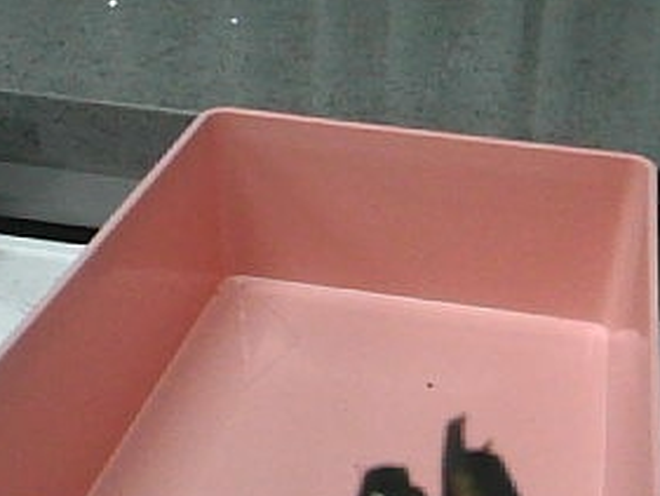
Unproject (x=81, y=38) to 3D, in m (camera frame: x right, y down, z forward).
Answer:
(-0.152, -0.129, 0.726)

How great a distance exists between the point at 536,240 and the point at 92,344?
237mm

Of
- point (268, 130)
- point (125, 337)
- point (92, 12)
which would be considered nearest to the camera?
point (125, 337)

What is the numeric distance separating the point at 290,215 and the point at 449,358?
0.118 m

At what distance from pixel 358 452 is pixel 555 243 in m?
0.159

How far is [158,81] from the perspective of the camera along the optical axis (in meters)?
0.670

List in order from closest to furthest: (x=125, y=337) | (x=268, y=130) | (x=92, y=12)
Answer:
(x=125, y=337)
(x=268, y=130)
(x=92, y=12)

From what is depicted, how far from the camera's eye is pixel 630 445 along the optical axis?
0.440 m

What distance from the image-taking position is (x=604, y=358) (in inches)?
23.30

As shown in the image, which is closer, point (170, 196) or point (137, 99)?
point (170, 196)

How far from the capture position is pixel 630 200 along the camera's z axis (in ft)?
1.875

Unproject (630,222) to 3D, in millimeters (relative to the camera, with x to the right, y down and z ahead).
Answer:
(150, -13, 568)

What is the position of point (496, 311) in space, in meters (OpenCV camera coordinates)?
(0.091, 0.035, 0.629)

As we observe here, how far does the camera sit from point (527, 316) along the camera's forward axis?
2.051 feet

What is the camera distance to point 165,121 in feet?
2.094

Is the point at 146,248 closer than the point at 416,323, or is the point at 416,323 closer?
the point at 146,248

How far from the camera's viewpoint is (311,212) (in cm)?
62.5

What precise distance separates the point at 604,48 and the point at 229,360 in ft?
1.095

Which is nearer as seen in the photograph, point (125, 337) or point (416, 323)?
point (125, 337)

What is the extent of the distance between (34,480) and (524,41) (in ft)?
1.438

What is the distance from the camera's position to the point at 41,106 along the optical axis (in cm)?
65.0

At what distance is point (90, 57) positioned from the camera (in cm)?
69.9

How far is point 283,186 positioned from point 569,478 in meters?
0.217
